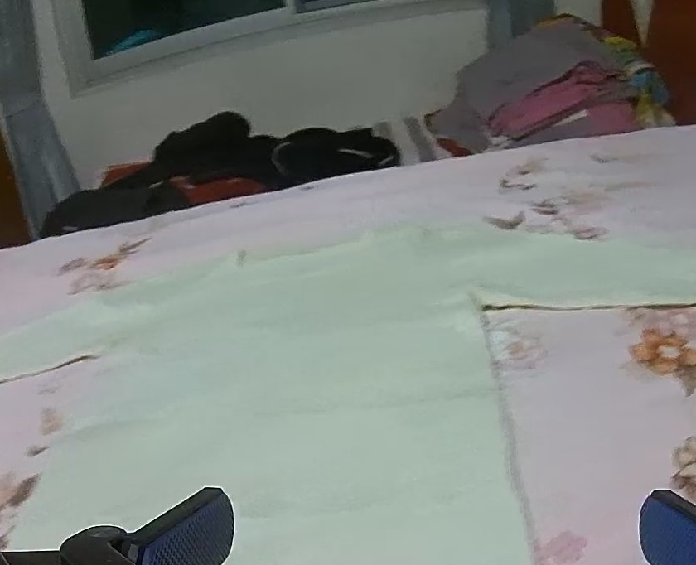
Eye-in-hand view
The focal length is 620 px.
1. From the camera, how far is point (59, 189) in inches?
87.7
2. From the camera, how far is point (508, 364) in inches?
18.7
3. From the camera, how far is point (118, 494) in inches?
16.0
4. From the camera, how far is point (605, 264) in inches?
23.1
